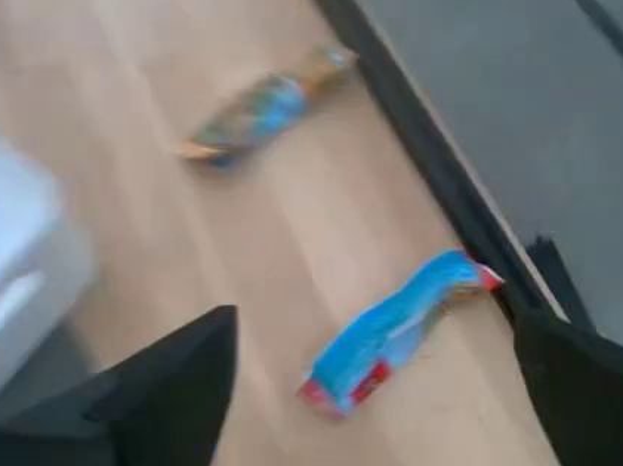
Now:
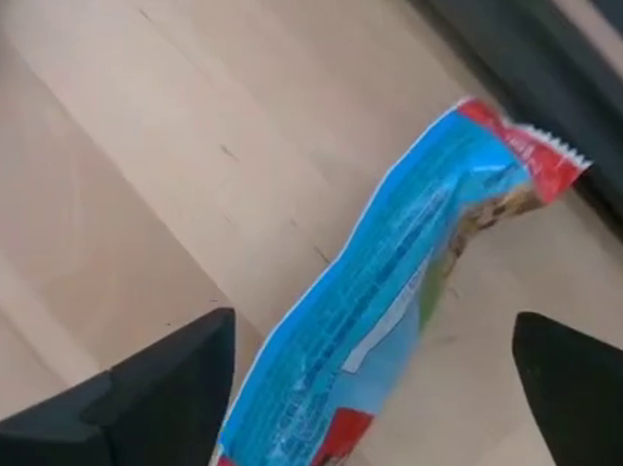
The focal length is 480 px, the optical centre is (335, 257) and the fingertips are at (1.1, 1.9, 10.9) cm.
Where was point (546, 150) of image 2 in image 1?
[487, 272]
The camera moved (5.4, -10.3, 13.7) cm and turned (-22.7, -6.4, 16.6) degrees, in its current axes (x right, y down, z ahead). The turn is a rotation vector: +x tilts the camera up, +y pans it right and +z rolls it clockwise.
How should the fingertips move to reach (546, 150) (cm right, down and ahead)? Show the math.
Match in image 1: (487, 272)
Lens distortion: small
Corrected for the turn = (487, 272) rotated by (22.7, 6.4, -16.6) degrees = (533, 11)
Parallax in y = 11 − 150 = -139 px
Pixels from centre = 11 − 257 = -246 px
Depth = (focal length × move down − pixels from centre × move ahead) ÷ parallax = (480 × (-10.3) − (-246) × 13.7) ÷ (-139) = (-4944 − (-3370.2)) ÷ (-139) = -1573.8 ÷ (-139) = 11.3 cm
Right of the camera = (x − centre x) × depth ÷ focal length = (546 − 335) × 11.3 ÷ 480 = 5.0 cm
Down from the camera = (y − centre y) × depth ÷ focal length = (150 − 257) × 11.3 ÷ 480 = -2.5 cm
Offset = (right, down, depth) − fingertips = (5.0, -2.5, 11.3) − (1.1, 1.9, 10.9) = (3.9, -4.4, 0.4) cm
Between the fingers? no
